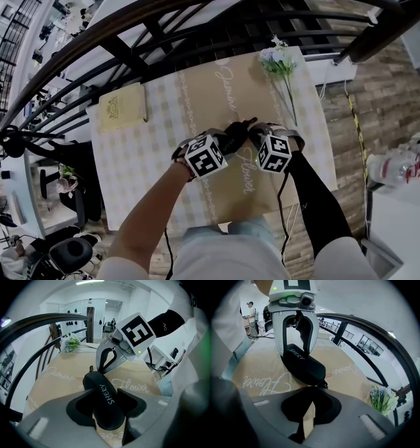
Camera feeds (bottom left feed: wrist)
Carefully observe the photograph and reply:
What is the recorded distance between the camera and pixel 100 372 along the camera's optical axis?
0.166 m

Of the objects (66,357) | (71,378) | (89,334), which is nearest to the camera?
(71,378)

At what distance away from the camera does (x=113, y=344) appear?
13.6 cm

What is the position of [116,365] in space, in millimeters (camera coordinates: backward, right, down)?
(-150, 35, 1)

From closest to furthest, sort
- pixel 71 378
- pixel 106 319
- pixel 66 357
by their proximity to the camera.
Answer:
pixel 71 378, pixel 66 357, pixel 106 319

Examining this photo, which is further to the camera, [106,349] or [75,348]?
[75,348]

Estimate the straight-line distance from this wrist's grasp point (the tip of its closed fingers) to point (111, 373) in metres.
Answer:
0.095

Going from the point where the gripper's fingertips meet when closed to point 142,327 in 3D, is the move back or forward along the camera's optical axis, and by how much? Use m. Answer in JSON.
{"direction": "back", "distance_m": 0.038}

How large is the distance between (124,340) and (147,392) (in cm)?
21.7

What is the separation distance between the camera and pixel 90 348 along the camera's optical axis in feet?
1.086

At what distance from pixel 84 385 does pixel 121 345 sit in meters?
0.138

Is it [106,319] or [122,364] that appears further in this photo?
[106,319]

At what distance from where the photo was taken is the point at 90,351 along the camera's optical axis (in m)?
0.303

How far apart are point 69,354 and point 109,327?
482.8 centimetres

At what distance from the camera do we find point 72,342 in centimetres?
26.7

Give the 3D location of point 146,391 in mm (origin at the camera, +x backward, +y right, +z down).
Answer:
(-153, 169, 109)

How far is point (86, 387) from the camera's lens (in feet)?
0.353

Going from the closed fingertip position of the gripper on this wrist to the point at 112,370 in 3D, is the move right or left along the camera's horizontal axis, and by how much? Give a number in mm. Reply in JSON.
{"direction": "right", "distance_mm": 22}

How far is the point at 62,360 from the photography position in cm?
21.4

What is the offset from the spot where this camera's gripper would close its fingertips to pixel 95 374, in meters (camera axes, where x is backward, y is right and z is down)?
(-0.010, -0.033, -0.030)

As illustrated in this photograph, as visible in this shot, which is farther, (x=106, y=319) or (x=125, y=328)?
(x=106, y=319)

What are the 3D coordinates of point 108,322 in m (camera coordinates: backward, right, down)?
(-3.413, 0.216, -3.613)

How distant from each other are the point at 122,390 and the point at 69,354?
0.323 meters

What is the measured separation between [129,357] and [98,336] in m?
3.329

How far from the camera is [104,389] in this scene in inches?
3.91

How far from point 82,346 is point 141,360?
0.443m

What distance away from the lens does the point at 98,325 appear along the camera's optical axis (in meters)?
2.401
